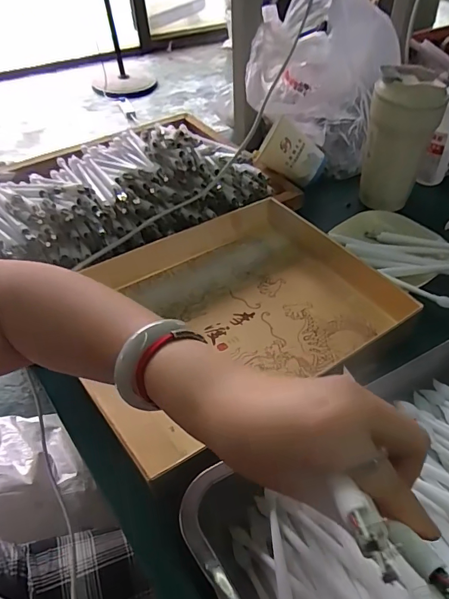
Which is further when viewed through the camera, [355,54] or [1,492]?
[1,492]

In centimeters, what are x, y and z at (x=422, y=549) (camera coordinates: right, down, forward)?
(8.4, 10.6, 14.6)

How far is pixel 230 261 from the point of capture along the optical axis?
54.3 centimetres

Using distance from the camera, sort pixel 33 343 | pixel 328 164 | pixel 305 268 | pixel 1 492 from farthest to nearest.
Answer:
pixel 1 492, pixel 328 164, pixel 305 268, pixel 33 343

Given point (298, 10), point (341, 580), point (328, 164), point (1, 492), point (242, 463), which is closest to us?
point (242, 463)

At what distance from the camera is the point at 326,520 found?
0.862ft

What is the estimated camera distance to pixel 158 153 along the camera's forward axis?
1.943 ft

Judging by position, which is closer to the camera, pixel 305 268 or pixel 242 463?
pixel 242 463

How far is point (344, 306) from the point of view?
474 millimetres

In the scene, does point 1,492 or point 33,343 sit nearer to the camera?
point 33,343

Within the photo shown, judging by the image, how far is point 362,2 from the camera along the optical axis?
61.0 cm

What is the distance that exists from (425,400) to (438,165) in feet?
1.45

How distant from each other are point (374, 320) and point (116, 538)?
0.39 metres

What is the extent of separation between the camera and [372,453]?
0.16m

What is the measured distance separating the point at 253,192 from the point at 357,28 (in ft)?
0.83

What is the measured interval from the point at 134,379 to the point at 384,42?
657 millimetres

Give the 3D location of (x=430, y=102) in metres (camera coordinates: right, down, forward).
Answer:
(0.249, -0.217, 0.540)

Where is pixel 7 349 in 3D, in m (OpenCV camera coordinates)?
(-0.142, 0.041, 0.293)

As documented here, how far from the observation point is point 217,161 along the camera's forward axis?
2.085ft

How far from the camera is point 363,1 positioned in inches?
23.95

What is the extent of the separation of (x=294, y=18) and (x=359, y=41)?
0.370 ft

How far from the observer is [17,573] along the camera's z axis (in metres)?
0.42

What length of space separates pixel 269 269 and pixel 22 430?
2.622 feet
